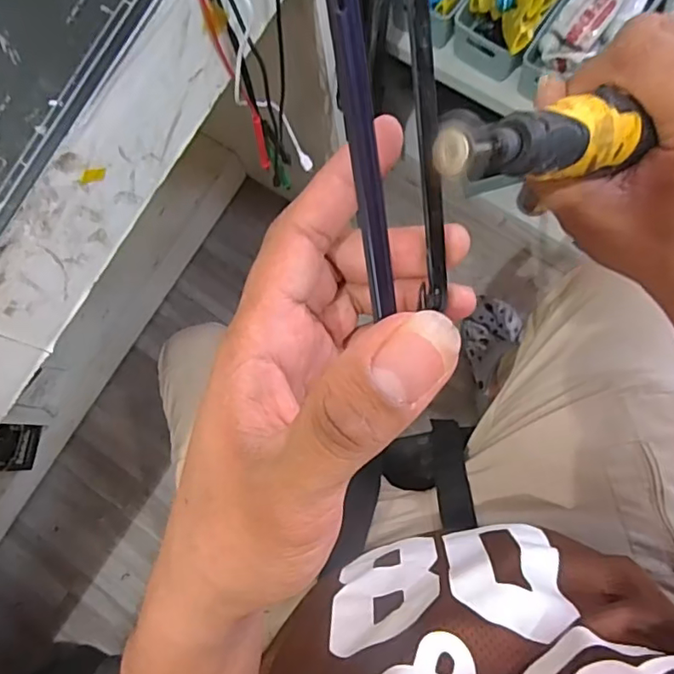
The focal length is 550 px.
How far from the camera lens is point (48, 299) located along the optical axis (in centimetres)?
43.7

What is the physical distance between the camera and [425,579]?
0.339m

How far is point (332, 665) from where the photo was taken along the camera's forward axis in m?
0.270

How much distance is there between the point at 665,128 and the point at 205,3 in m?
0.339

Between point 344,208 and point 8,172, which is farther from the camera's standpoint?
point 8,172

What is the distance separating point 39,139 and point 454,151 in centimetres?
32.2

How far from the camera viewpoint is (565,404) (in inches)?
19.96

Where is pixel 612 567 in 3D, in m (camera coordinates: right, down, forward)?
(0.187, 0.160, 0.372)

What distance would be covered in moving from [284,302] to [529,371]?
0.448 metres

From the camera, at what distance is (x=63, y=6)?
0.390 meters

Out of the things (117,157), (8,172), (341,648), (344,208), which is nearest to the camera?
(344,208)

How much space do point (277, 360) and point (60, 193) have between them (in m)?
0.308

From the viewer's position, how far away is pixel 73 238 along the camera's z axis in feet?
1.409

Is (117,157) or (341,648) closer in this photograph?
(341,648)

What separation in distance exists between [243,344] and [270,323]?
0.010 m

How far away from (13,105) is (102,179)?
7.1cm

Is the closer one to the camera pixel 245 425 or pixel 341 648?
pixel 245 425

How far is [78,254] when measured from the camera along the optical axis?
444mm

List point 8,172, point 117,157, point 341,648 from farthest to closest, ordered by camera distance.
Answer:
point 117,157 > point 8,172 > point 341,648

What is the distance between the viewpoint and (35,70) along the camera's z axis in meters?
0.383

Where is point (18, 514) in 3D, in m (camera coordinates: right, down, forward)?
(-0.675, 0.377, 1.072)

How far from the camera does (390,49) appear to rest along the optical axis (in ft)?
2.858

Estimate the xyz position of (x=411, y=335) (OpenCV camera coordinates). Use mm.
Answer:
(16, 1, 120)
